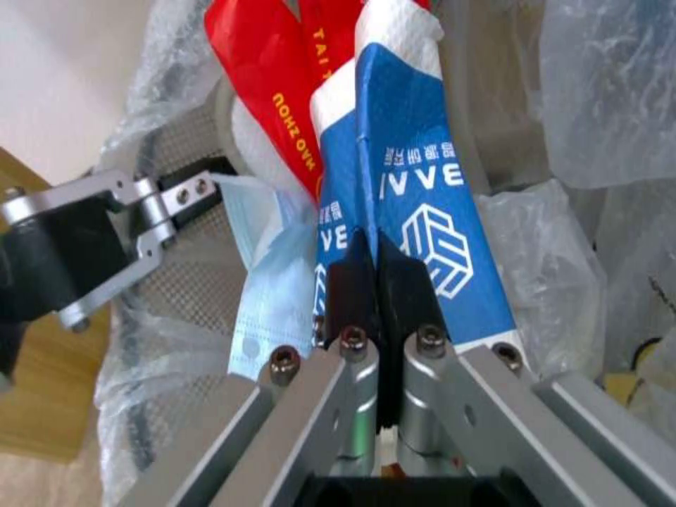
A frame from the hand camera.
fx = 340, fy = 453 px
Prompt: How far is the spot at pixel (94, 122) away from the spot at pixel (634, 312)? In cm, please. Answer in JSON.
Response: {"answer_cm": 126.4}

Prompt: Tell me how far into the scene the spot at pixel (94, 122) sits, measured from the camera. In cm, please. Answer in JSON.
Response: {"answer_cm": 100.5}

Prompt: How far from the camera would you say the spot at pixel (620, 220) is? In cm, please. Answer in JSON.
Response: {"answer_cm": 38.7}

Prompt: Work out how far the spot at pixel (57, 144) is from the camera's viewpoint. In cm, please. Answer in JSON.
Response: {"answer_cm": 102.7}

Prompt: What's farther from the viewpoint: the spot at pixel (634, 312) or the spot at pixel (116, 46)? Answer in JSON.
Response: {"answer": "spot at pixel (116, 46)"}

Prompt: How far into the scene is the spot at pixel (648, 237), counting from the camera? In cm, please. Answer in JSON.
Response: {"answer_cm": 37.0}

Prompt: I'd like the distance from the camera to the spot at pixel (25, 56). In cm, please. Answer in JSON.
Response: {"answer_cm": 86.6}

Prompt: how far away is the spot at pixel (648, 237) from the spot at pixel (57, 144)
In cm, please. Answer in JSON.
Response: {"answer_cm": 137.8}

